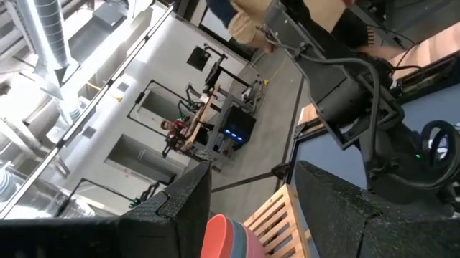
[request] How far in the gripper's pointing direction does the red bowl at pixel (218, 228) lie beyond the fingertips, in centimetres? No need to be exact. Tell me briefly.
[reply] Looks like 22 cm.
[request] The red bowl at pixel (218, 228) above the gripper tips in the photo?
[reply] No.
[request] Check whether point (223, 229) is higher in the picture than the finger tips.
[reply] No.
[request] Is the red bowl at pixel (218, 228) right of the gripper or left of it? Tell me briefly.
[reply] Confirmed: left.
